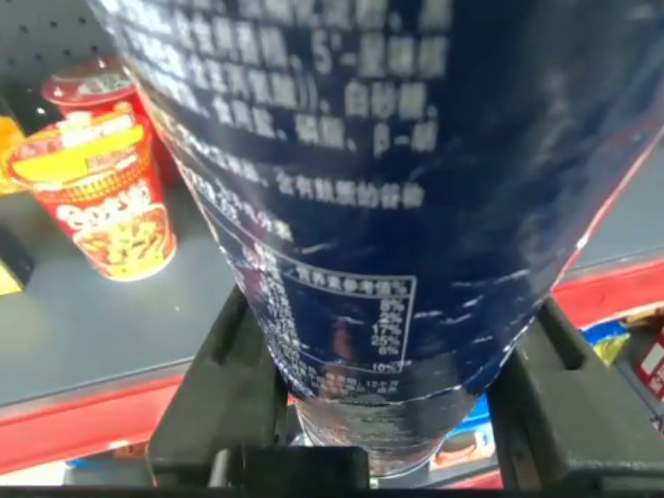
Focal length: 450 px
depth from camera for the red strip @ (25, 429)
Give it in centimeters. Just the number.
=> 28.3
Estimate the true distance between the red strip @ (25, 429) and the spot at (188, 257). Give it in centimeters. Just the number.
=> 15.5
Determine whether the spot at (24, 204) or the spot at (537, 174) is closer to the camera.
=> spot at (537, 174)
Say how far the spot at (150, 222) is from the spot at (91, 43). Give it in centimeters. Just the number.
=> 20.7
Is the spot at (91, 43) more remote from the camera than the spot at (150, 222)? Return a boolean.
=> true
